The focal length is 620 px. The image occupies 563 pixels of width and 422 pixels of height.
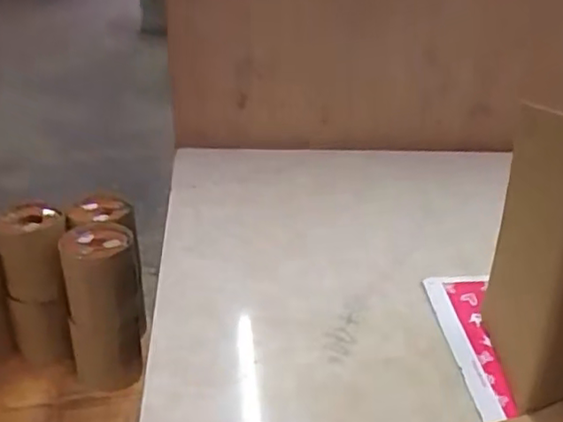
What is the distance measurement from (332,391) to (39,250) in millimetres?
461

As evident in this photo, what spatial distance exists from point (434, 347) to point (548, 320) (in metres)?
0.11

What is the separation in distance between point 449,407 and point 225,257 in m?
0.29

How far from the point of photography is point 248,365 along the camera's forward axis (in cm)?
53.4

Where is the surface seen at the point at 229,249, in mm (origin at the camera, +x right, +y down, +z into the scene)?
(-56, 43, 690)

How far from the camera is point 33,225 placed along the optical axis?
0.83 m

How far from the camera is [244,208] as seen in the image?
0.78 metres

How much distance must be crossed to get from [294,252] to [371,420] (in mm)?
248

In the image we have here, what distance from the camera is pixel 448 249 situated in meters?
0.71

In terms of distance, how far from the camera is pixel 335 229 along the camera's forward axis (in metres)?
0.75

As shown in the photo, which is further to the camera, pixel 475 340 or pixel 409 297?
pixel 409 297

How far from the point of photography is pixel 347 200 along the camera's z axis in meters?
0.82

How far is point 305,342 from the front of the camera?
56.9cm

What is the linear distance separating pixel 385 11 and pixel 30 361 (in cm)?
71.6

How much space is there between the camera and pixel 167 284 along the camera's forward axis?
0.63 m

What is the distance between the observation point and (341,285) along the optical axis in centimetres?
64.5

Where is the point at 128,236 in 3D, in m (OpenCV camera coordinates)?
(-0.193, 0.034, 0.818)

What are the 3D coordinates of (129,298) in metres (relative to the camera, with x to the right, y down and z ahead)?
(-0.193, 0.113, 0.820)

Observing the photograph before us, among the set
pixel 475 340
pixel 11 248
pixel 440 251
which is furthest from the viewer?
pixel 11 248

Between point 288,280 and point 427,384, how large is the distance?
19.4cm

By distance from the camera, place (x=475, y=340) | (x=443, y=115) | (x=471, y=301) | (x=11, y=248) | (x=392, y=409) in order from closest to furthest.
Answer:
(x=392, y=409) → (x=475, y=340) → (x=471, y=301) → (x=11, y=248) → (x=443, y=115)

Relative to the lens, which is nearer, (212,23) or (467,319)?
(467,319)

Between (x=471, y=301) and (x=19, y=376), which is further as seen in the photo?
(x=19, y=376)
